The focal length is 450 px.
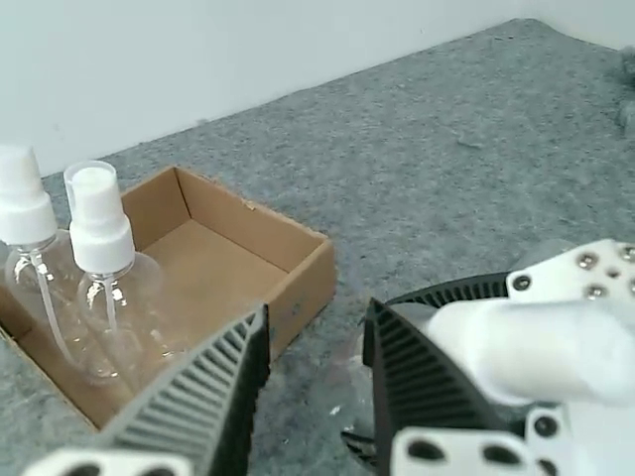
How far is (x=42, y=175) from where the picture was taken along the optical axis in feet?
1.47

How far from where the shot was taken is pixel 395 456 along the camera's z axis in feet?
0.24

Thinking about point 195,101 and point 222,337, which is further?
point 195,101

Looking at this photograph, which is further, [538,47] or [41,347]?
[538,47]

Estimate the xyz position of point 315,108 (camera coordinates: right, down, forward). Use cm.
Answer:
(-0.2, -15.6, 52.6)

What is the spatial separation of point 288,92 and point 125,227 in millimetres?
417

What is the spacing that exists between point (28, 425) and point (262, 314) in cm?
21.5

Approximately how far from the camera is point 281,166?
43.9 cm

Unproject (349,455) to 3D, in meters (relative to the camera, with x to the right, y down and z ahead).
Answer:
(0.017, 0.111, 0.233)

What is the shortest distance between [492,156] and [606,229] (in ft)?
0.41

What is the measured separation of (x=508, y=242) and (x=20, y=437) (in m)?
0.34

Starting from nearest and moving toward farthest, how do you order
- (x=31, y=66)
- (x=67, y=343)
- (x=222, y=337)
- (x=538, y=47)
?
1. (x=222, y=337)
2. (x=67, y=343)
3. (x=31, y=66)
4. (x=538, y=47)

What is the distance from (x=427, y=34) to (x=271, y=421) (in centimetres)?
58.1

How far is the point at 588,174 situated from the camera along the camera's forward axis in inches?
15.86

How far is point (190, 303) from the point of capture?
313mm

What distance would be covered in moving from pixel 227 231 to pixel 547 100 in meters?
0.40

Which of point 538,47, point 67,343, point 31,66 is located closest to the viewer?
point 67,343

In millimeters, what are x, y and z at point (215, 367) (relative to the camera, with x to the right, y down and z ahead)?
(-23, 28, 101)

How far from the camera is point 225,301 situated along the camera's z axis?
31.3 cm

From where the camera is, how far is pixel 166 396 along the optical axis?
0.09 metres

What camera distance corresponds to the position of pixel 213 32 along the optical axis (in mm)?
469

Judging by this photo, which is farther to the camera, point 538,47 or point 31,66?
point 538,47

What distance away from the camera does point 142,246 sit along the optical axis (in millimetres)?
353
